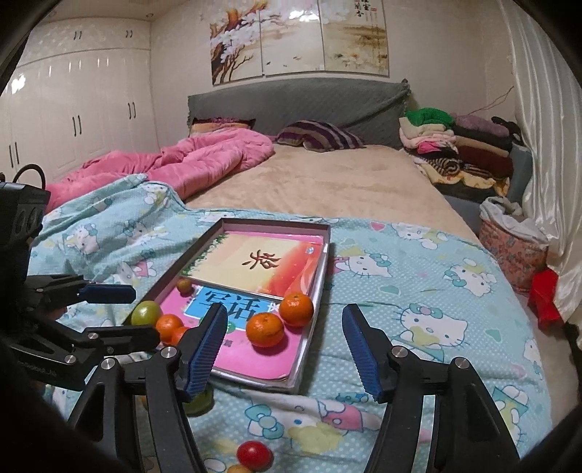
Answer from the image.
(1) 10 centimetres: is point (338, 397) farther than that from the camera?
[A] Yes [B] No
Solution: A
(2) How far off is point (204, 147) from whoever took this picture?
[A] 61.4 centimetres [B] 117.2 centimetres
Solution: B
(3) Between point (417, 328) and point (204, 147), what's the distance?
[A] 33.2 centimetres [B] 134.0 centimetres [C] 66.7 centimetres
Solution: B
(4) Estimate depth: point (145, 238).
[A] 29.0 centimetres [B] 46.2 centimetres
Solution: B
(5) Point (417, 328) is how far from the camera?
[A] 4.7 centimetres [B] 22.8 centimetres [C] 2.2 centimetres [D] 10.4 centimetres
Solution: B
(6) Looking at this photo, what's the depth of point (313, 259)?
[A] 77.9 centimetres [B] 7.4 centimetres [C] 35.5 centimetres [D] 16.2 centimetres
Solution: C
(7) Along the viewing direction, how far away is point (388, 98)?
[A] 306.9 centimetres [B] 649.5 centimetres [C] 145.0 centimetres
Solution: C
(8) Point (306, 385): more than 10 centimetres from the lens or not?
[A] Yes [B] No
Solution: A
